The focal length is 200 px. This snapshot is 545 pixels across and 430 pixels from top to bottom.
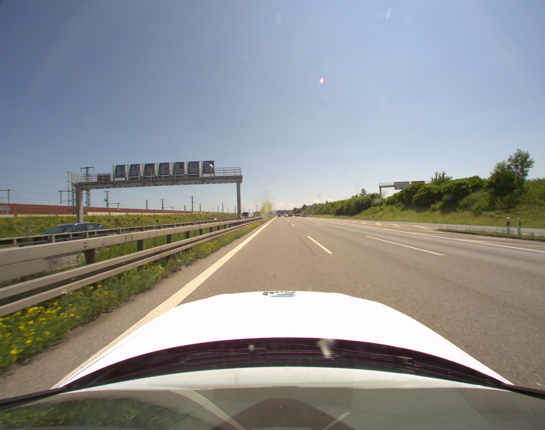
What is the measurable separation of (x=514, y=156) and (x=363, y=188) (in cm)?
4591

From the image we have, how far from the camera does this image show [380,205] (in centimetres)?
5465

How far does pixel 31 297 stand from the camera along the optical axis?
100 inches

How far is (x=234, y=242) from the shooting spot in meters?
10.9

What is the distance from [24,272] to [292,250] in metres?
6.93

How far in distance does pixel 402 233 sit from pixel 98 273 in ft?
51.0

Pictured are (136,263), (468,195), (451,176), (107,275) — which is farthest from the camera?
(451,176)

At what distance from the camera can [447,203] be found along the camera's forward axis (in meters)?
32.5

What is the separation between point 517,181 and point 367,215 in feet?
95.3

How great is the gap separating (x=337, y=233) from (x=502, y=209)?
23.5m

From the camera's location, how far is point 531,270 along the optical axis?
501cm

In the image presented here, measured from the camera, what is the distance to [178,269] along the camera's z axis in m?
5.64

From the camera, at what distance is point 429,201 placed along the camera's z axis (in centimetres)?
3641

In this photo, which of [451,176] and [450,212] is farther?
[451,176]

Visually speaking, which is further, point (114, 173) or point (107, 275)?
point (114, 173)

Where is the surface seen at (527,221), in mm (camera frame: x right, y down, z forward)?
(24739, 762, 20121)

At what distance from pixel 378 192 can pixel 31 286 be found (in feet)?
220

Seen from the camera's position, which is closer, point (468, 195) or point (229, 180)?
point (229, 180)

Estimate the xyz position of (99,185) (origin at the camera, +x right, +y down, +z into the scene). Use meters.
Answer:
(-21.86, -3.42, 25.16)

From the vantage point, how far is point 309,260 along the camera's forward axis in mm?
6422

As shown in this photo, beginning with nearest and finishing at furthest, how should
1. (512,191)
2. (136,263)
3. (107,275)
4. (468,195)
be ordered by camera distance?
(107,275) < (136,263) < (512,191) < (468,195)

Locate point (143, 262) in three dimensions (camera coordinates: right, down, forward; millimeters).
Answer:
(-3013, 1085, 4619)

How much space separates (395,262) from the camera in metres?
5.99
